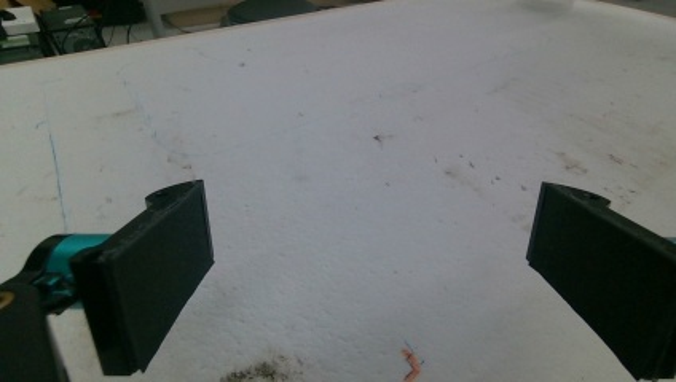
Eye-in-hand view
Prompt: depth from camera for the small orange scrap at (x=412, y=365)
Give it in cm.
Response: It's 11.8 cm away.

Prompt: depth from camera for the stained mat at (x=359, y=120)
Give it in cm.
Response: 23.8 cm or so.

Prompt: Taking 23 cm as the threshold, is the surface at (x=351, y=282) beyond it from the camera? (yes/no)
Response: no

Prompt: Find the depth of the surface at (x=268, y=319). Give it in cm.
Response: It's roughly 12.9 cm from the lens.

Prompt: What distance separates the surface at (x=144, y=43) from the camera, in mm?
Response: Roughly 330 mm.

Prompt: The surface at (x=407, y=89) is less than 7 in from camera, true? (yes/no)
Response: no

